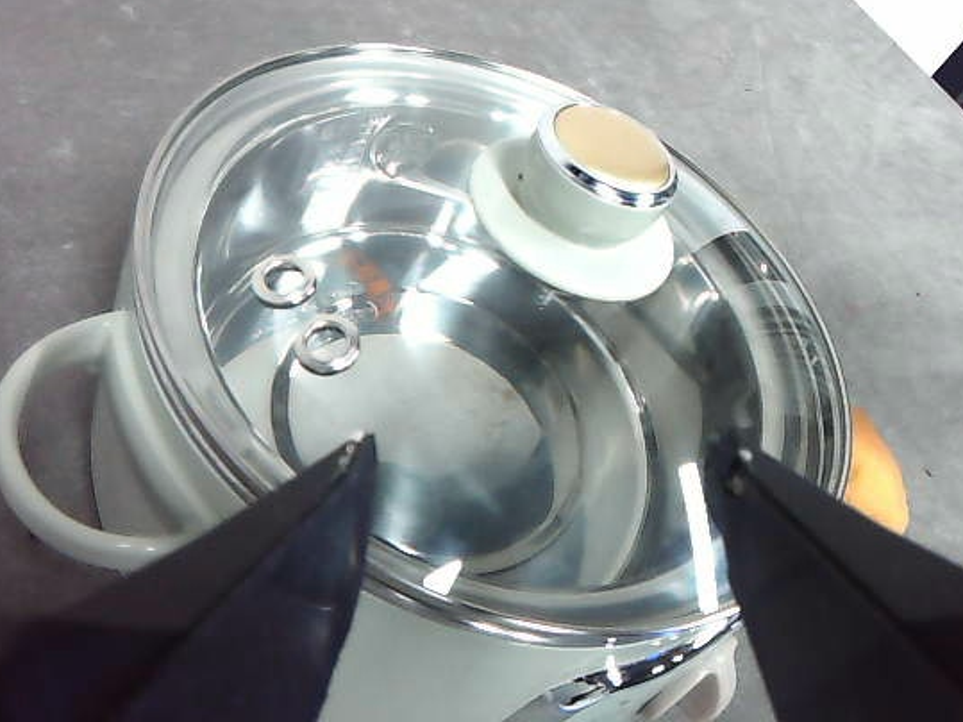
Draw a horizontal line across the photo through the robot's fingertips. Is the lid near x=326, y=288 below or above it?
Above
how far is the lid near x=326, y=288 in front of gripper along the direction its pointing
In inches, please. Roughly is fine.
Approximately 7in
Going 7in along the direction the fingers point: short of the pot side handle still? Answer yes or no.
No
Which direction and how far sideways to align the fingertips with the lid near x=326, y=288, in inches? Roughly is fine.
Left: 3in
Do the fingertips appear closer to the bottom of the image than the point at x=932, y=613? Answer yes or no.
No
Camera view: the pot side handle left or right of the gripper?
Left
